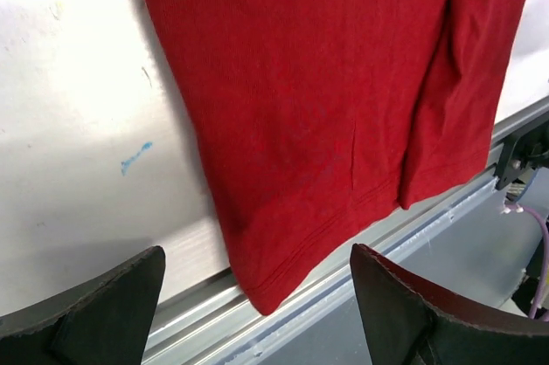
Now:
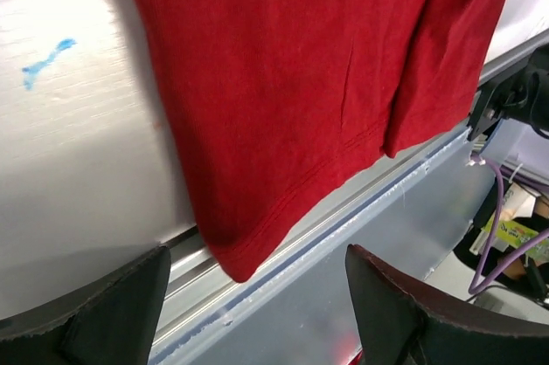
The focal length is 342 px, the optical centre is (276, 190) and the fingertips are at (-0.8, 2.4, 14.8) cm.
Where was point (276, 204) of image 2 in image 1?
[295, 250]
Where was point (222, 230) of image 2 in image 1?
[249, 270]
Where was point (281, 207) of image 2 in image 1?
[301, 252]
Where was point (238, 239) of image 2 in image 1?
[262, 278]
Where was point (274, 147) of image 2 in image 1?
[292, 204]
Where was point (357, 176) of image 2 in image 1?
[373, 226]
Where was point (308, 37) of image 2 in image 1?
[315, 122]
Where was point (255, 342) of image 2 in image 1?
out of view
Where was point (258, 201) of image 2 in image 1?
[280, 248]
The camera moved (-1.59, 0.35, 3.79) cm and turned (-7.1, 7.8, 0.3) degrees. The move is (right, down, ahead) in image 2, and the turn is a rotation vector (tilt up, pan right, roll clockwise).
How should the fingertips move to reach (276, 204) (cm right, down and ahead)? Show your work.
Same point in image 1: (295, 250)
Lens distortion: small
With the camera's turn undone = (295, 250) rotated by (7.1, -7.8, -0.3) degrees = (249, 207)
Shift in x = 249 − 276 = -27 px
Pixels from centre = 249 − 276 = -27 px
Depth = (focal length × move right − pixels from centre × move ahead) ÷ shift = (342 × (-1.59) − (-27) × 3.79) ÷ (-27) = (-543.78 − (-102.33)) ÷ (-27) = -441.45 ÷ (-27) = 16.3 cm
Right of the camera = (x − centre x) × depth ÷ focal length = (276 − 276) × 16.3 ÷ 342 = 0.0 cm
Down from the camera = (y − centre y) × depth ÷ focal length = (204 − 190) × 16.3 ÷ 342 = 0.7 cm
From the fingertips = (right, down, depth) − fingertips = (0.0, 0.7, 16.3) − (-0.8, 2.4, 14.8) = (0.8, -1.7, 1.5) cm
Would closing now pinch that exact spot? no
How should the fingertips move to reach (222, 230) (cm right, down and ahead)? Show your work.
Same point in image 1: (249, 270)
Lens distortion: small
With the camera's turn undone = (249, 270) rotated by (7.1, -7.8, -0.3) degrees = (203, 228)
Shift in x = 203 − 222 = -19 px
Pixels from centre = 203 − 276 = -73 px
Depth = (focal length × move right − pixels from centre × move ahead) ÷ shift = (342 × (-1.59) − (-73) × 3.79) ÷ (-19) = (-543.78 − (-276.67)) ÷ (-19) = -267.11 ÷ (-19) = 14.1 cm
Right of the camera = (x − centre x) × depth ÷ focal length = (222 − 276) × 14.1 ÷ 342 = -2.2 cm
Down from the camera = (y − centre y) × depth ÷ focal length = (230 − 190) × 14.1 ÷ 342 = 1.6 cm
From the fingertips = (right, down, depth) − fingertips = (-2.2, 1.6, 14.1) − (-0.8, 2.4, 14.8) = (-1.4, -0.8, -0.7) cm
Would closing now pinch that exact spot? maybe
